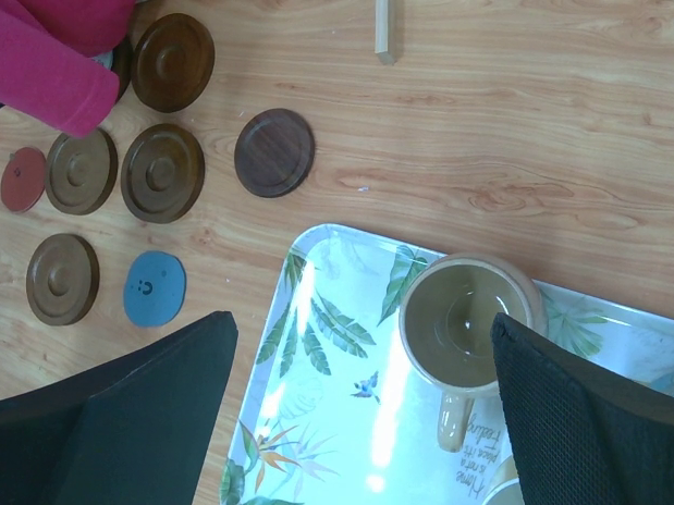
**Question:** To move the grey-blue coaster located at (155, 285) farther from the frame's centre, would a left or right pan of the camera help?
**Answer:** Right

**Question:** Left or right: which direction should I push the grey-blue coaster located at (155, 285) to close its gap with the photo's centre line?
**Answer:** Right

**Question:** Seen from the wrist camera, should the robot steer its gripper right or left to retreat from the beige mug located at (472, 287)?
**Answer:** Left

